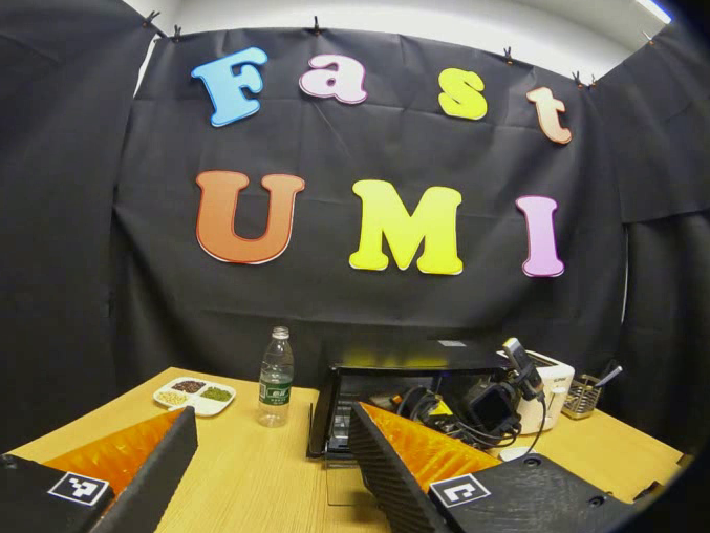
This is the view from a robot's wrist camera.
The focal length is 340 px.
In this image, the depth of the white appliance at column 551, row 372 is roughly 21in.
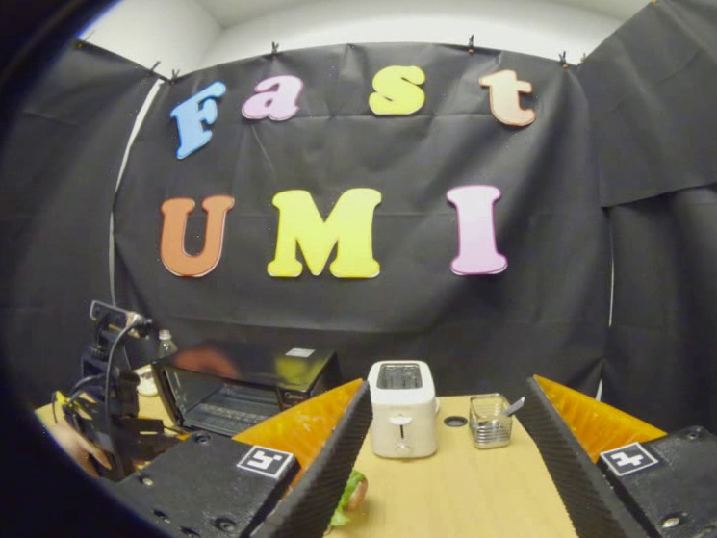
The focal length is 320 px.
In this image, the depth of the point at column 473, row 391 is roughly 34in.
